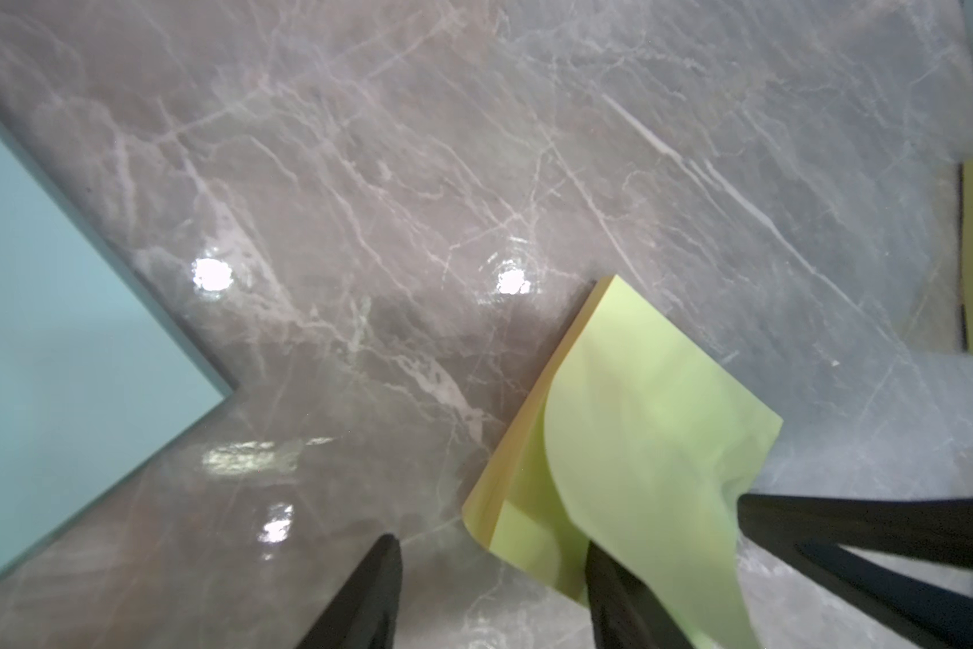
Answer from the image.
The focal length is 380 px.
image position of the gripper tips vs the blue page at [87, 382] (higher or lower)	Lower.
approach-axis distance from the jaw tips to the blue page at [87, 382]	6 mm.
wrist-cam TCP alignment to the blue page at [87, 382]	86 mm to the left / 44 mm up.
